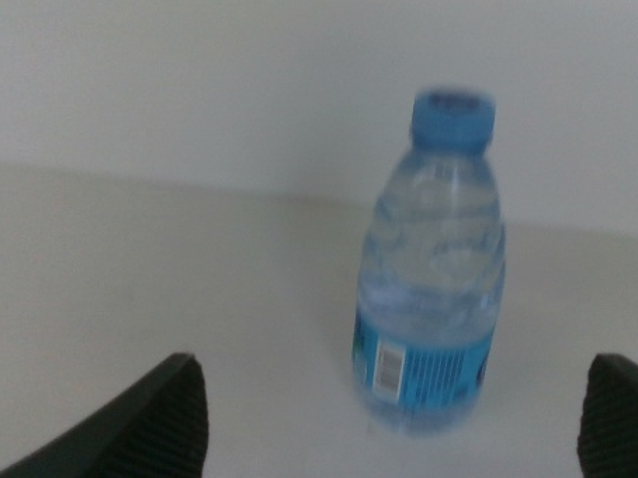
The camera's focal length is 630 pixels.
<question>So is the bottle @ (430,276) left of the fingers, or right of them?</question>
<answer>From what I can see, right.</answer>
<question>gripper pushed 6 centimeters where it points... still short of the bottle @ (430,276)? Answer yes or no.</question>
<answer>yes</answer>
